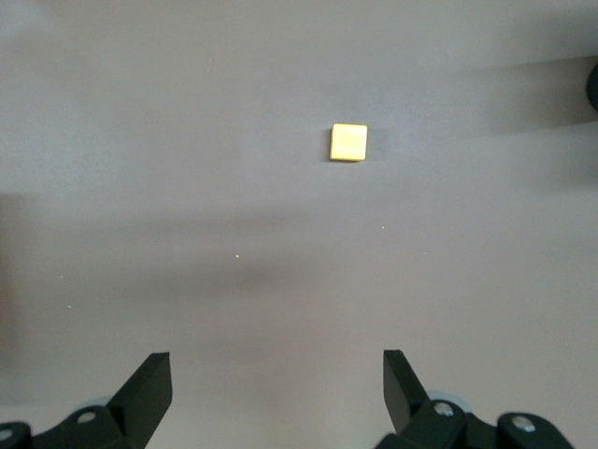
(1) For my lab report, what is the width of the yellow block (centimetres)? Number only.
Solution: 5.0
